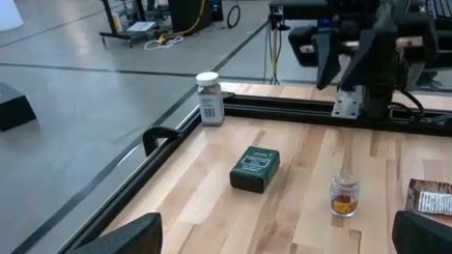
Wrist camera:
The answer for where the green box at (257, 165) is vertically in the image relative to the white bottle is down.
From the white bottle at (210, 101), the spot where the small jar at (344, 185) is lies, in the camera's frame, 207 millimeters to the right, 161 millimeters down and 242 millimeters back.
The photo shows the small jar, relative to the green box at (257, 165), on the right.
